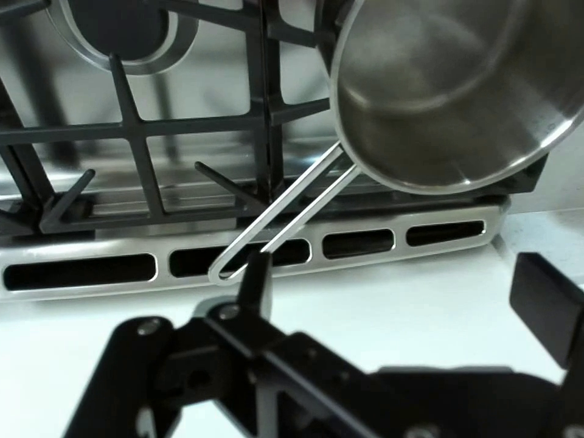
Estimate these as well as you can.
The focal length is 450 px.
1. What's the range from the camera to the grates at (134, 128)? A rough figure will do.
36 centimetres
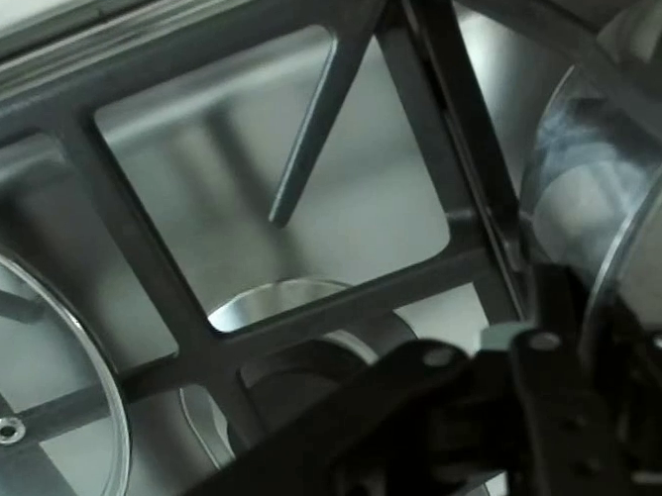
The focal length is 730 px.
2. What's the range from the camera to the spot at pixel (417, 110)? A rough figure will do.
24 centimetres
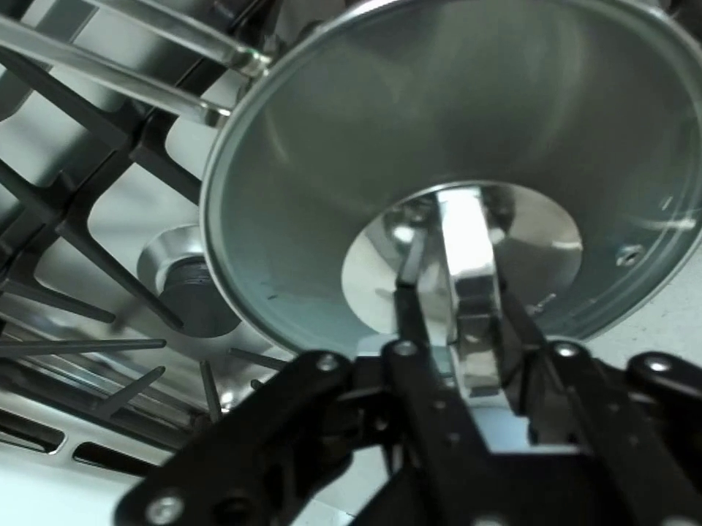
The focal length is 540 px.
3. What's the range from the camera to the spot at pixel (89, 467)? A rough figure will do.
48 centimetres
